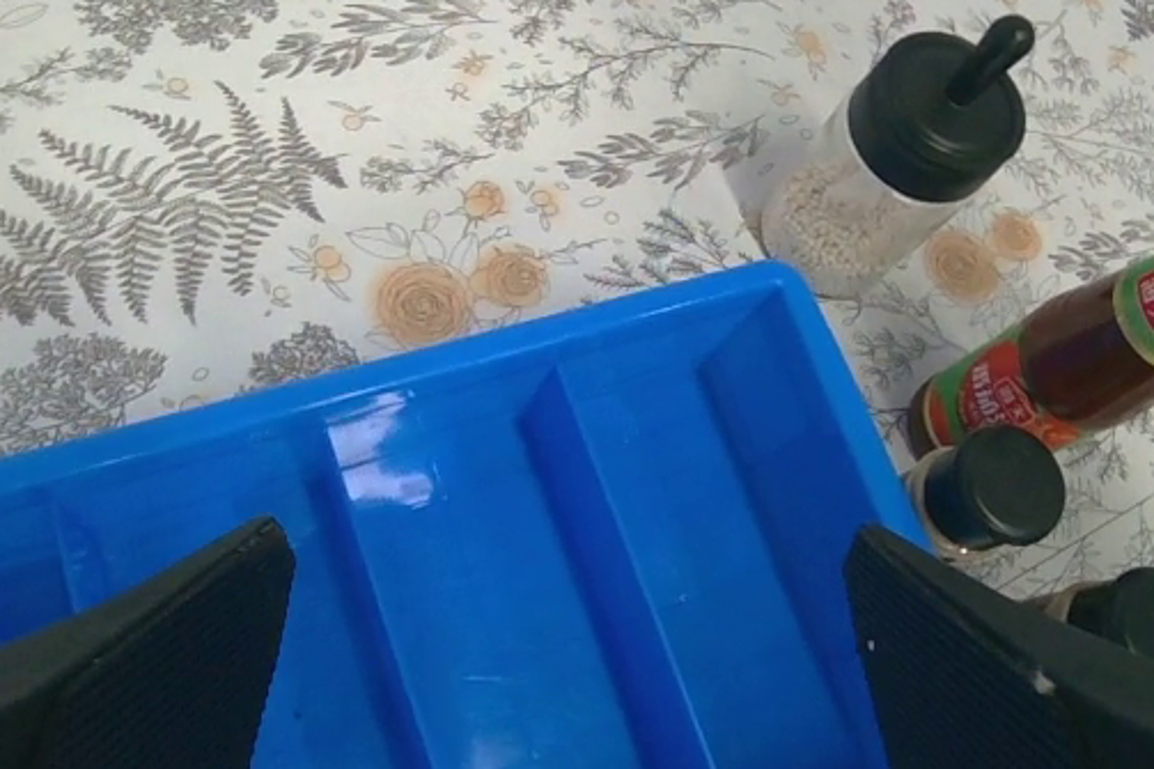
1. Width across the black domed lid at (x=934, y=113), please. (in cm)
About 6.5 cm.
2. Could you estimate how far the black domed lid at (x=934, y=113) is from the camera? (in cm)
About 36.0 cm.
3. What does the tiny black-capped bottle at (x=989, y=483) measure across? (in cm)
About 4.8 cm.
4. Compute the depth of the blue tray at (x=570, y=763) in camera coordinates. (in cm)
About 35.9 cm.
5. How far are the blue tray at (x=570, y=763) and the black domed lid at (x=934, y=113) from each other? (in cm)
About 27.2 cm.
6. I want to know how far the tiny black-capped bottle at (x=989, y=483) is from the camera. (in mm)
About 320 mm.
